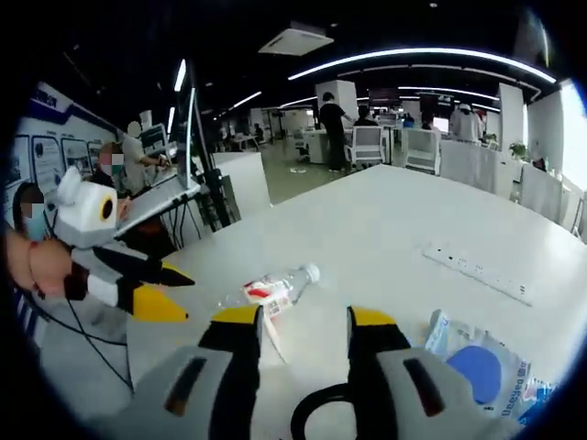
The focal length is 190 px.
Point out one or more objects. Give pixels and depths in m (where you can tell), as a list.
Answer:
- bottle [271, 290]: 0.244 m
- white power strip [479, 266]
- blue pack [478, 368]
- cable [314, 397]

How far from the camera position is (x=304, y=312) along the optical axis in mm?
266

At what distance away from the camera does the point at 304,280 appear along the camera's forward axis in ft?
0.910

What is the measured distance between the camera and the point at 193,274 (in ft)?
1.187

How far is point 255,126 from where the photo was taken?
5.045 m

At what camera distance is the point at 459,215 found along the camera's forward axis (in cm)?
42.1

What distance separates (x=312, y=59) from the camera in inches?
128.71

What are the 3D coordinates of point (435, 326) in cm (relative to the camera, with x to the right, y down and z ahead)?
(16.5, 12.9, 16.9)

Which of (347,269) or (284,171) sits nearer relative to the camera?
(347,269)

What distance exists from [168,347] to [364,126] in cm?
279.1

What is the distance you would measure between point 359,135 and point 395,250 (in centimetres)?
246.1

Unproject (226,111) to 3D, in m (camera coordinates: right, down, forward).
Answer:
(-2.187, -3.209, 4.569)

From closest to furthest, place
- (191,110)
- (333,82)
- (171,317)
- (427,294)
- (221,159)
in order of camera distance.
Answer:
(171,317) → (427,294) → (191,110) → (221,159) → (333,82)

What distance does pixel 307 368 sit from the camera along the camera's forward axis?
18.7cm

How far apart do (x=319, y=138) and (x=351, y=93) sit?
2.607 metres

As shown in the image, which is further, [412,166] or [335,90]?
[335,90]

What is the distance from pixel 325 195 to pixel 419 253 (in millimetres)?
381

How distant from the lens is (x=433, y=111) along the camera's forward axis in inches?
79.98
